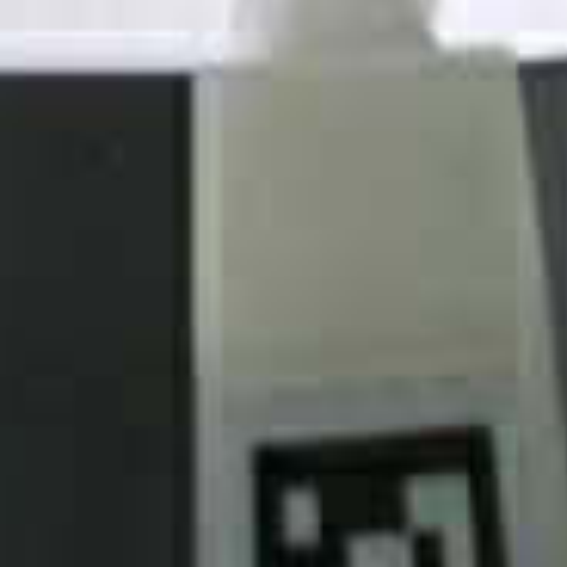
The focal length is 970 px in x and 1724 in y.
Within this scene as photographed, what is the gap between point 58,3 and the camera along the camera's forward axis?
0.155 meters

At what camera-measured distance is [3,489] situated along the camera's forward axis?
0.871ft

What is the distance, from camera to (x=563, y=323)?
10.08 inches

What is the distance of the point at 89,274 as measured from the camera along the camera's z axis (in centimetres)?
23.0

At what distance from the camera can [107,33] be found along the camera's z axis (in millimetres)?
159

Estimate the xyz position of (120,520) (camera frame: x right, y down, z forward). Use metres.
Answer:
(-0.046, 0.037, 0.278)

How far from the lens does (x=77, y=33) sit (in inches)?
6.23

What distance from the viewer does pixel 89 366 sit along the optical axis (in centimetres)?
24.6

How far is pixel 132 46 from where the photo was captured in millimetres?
160

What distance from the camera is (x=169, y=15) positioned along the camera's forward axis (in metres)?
0.159
